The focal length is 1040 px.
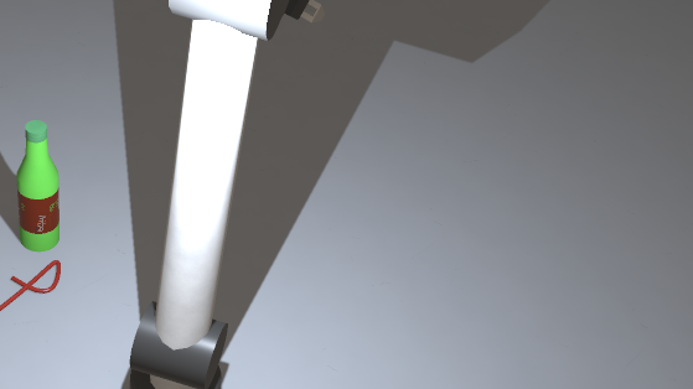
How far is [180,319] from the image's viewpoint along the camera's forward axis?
134.5cm

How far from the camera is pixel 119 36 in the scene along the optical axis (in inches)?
81.76

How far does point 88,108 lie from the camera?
1.90 m

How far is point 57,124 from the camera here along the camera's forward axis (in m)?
1.86

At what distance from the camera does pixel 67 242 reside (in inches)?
65.48

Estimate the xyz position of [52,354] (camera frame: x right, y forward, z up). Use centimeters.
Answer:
(-42.2, 150.4, -23.0)

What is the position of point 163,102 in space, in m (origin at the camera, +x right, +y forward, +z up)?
(-0.343, 1.954, 0.173)

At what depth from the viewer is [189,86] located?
45.23 inches

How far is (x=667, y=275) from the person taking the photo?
6.078 ft

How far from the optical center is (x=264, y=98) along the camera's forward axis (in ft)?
6.61

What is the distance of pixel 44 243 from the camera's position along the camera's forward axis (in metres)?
1.63

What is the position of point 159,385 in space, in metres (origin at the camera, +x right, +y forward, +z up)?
(-0.258, 1.439, -0.264)
